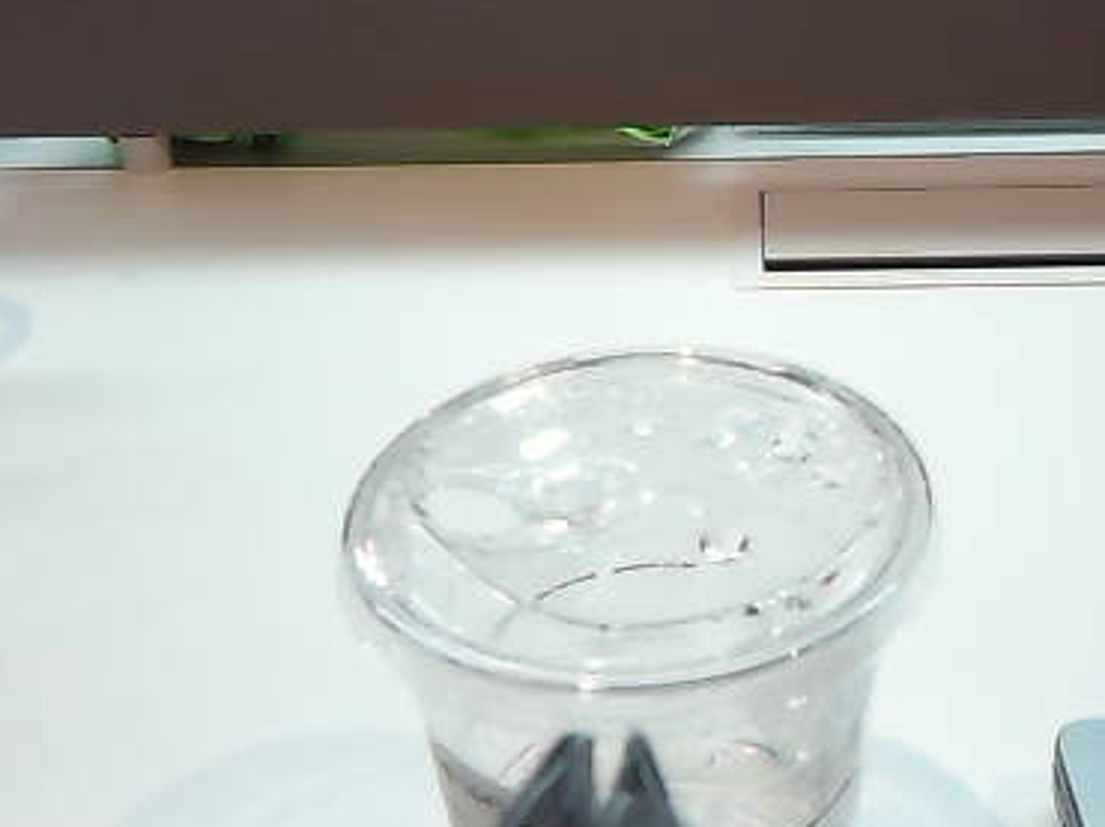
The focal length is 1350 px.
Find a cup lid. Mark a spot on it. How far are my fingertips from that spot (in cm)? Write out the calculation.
Where the fingertips would meet: pixel (603, 789), depth: about 9.5 cm
Cup lid: pixel (628, 517), depth: about 20.9 cm
Forward = object depth - fingertip depth = 20.9 - 9.5 = 11.4 cm
Right of the fingertips: about -0.7 cm
Down from the fingertips: about 0.4 cm
Total distance = sqrt(forward^2 + right^2 + down^2) = sqrt(11.4^2 + (-0.7)^2 + 0.4^2) = 11.4 cm
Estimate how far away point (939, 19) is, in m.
0.661
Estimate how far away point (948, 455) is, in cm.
44.4
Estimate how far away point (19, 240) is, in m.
0.619
